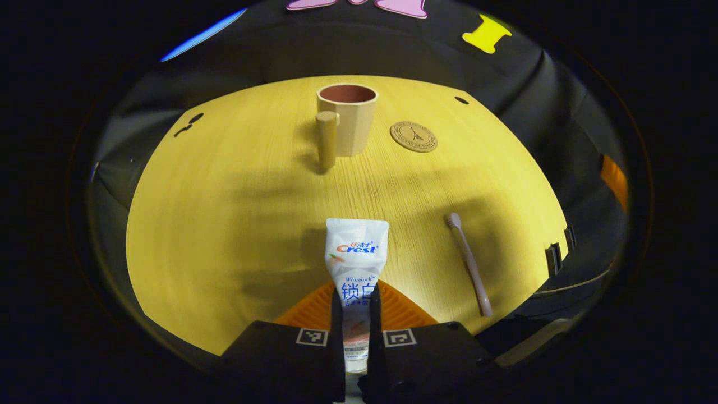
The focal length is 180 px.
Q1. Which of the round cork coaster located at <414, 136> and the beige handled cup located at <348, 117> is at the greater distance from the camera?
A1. The round cork coaster, it's more distant.

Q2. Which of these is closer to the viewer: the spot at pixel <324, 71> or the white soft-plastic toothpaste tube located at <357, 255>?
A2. Looks like the white soft-plastic toothpaste tube located at <357, 255>.

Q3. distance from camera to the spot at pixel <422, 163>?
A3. Somewhere near 0.27 metres.

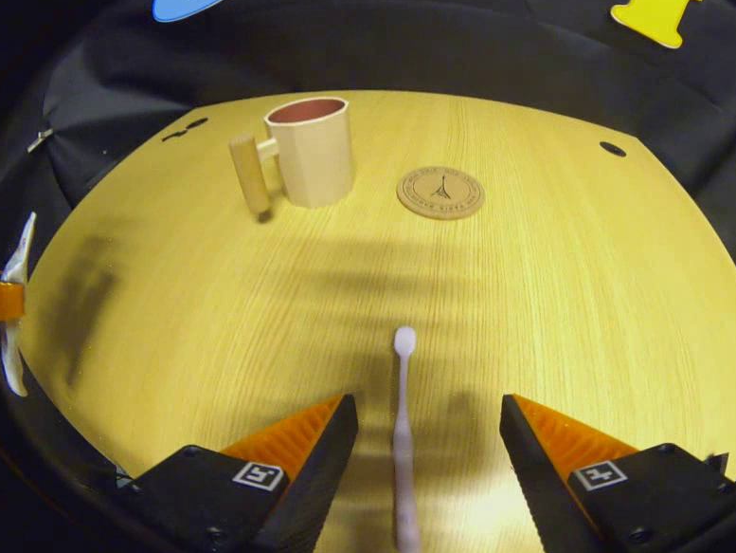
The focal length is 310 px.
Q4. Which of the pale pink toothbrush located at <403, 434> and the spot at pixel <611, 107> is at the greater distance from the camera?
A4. The spot at pixel <611, 107>, it's more distant.

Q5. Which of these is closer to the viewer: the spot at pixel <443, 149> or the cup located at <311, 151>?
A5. Looks like the cup located at <311, 151>.

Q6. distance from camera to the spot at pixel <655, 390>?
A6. Somewhere near 0.15 metres.

